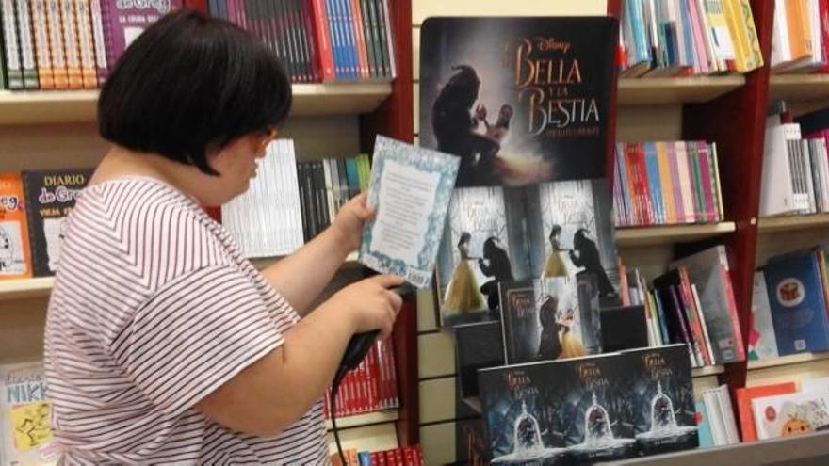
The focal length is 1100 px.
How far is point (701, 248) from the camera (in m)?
2.456
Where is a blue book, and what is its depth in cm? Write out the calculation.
Position in the image: (406, 209)
Opposite edges: (398, 275), (414, 147)
Span in pixels = √((414 − 398)² + (275 − 147)²) = 129 px
Real span ≈ 19.9 cm
Distance from the camera = focal length × real span / span in pixels = 1100 × 19.9 / 129 = 169.7 cm
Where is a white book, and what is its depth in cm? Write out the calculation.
Position in the image: (268, 207)
Opposite edges: (256, 256), (284, 141)
Span in pixels = √((284 − 256)² + (256 − 141)²) = 118 px
Real span ≈ 22.2 cm
Distance from the camera = focal length × real span / span in pixels = 1100 × 22.2 / 118 = 206.9 cm
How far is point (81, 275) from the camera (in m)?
1.386
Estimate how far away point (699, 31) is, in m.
2.252
